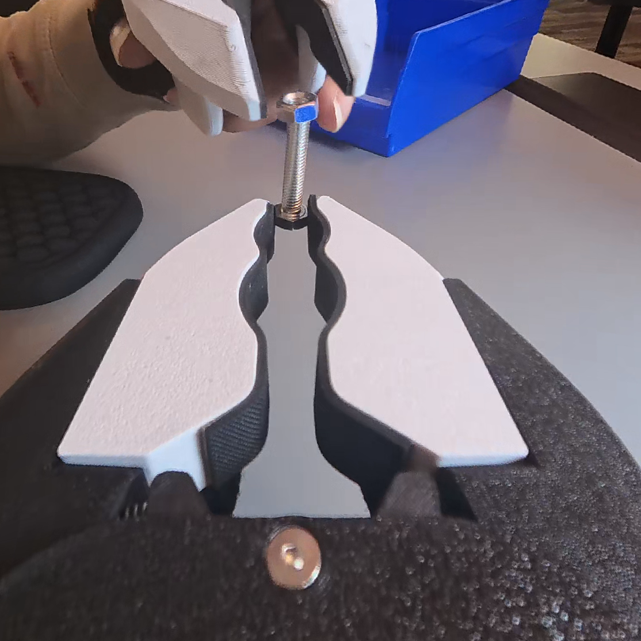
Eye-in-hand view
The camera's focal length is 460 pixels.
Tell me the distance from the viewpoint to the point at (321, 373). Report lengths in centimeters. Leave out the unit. 8
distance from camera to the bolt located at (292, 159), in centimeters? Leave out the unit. 11
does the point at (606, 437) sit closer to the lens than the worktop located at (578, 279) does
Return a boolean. True
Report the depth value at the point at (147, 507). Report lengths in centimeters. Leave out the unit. 7
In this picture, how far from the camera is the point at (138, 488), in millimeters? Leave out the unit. 66
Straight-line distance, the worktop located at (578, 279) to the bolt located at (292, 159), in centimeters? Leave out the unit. 22
